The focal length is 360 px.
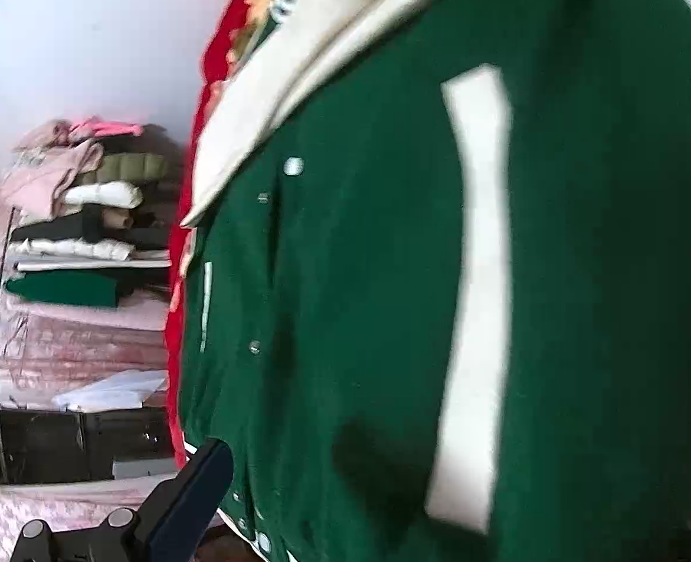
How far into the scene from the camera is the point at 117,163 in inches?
49.79

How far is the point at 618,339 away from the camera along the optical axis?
6.5cm

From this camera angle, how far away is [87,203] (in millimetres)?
1253

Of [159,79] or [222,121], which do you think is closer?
[222,121]

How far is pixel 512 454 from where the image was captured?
0.082 meters

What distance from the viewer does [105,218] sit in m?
1.291

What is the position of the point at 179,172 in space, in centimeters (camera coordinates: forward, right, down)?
(178.5, -91.1, -62.0)

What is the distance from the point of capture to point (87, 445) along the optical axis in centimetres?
207.0

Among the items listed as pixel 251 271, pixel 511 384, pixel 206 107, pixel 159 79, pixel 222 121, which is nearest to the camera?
pixel 511 384

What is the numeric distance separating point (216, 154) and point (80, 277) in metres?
1.345

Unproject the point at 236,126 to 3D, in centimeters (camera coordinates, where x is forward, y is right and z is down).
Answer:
(35.0, -11.7, -16.7)

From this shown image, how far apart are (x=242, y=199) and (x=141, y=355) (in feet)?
5.150

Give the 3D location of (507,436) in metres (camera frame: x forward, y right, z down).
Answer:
(0.085, 0.044, 0.042)

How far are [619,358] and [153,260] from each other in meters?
1.591

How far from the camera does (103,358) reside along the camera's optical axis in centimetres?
145.6

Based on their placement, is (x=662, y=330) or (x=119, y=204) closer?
(x=662, y=330)

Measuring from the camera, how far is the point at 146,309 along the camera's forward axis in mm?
1458

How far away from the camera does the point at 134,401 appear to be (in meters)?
1.427

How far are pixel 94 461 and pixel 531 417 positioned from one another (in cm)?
309.4

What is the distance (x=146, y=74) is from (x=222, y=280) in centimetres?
143.4

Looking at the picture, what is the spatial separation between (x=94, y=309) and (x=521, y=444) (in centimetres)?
168.6

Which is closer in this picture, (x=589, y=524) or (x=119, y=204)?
(x=589, y=524)

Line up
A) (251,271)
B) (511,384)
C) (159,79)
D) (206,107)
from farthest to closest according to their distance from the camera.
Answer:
1. (159,79)
2. (206,107)
3. (251,271)
4. (511,384)
